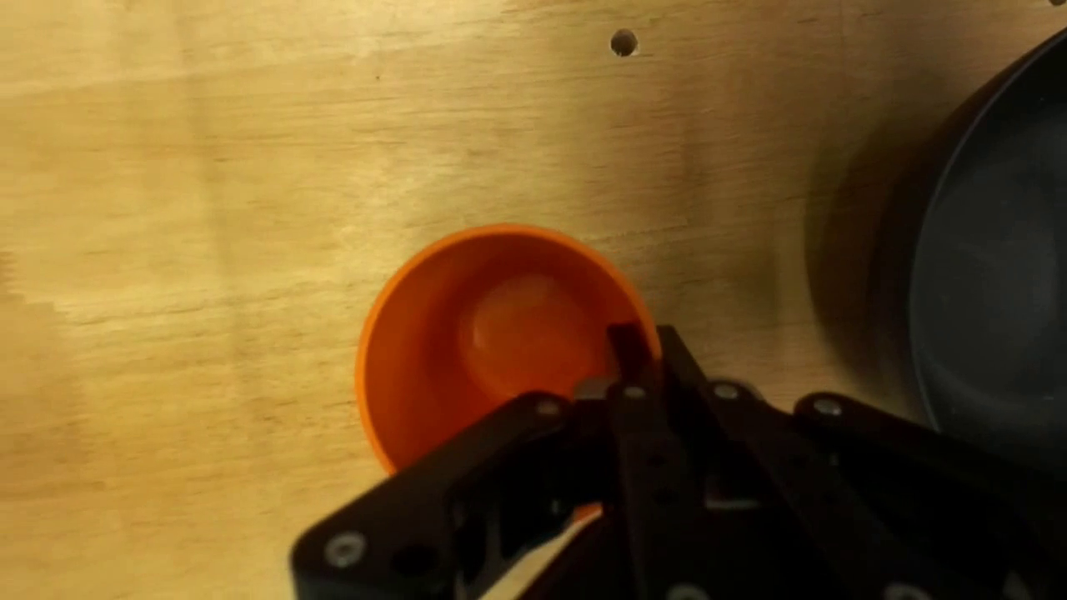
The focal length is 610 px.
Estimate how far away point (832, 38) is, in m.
0.226
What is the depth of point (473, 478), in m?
0.098
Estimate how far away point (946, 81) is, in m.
0.227
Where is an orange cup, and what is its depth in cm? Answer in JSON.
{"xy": [509, 333], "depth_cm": 21.5}
